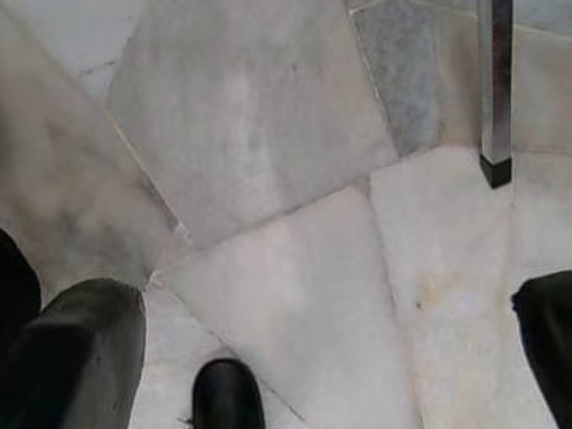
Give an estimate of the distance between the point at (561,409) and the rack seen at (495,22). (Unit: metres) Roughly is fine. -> approx. 0.55 m
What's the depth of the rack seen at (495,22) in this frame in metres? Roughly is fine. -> approx. 0.58 m
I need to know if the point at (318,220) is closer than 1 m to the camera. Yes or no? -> yes
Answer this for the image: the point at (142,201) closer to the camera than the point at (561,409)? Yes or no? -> no
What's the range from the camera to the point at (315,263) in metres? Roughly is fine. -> approx. 0.63 m
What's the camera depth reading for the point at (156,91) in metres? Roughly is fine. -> approx. 0.65 m
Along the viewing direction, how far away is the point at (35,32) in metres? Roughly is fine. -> approx. 0.65 m
